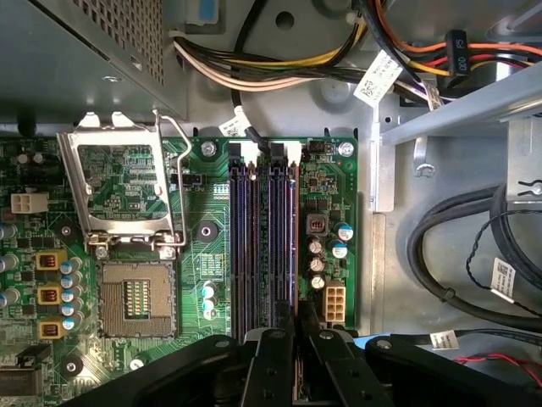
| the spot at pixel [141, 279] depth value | 180mm |
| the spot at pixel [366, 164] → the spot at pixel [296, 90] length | 56mm |
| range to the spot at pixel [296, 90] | 185mm |
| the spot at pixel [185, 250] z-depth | 180mm |
